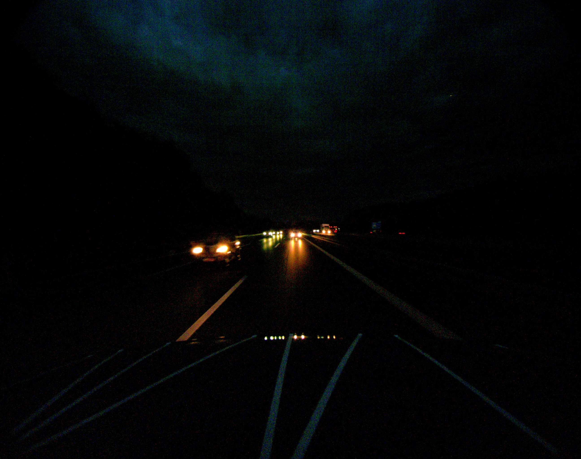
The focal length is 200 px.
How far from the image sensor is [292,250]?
15900 millimetres

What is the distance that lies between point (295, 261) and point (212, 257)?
159 inches

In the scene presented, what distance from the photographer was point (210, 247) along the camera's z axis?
29.1ft

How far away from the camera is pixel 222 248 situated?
8.81 metres

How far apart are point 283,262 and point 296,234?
29.3m

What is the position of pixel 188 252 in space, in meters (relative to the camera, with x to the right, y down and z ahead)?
(-8.65, 1.74, 17.07)

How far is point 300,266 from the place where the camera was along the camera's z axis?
9.15 meters

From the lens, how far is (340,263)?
32.1 ft

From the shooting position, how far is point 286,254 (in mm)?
13679

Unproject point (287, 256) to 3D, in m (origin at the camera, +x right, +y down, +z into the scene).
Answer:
(-0.26, 1.53, 12.64)

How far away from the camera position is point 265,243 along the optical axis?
82.7 ft

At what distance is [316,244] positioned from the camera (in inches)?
852

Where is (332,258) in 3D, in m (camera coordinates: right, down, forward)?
(2.28, 1.48, 11.39)

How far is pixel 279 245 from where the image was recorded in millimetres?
21228
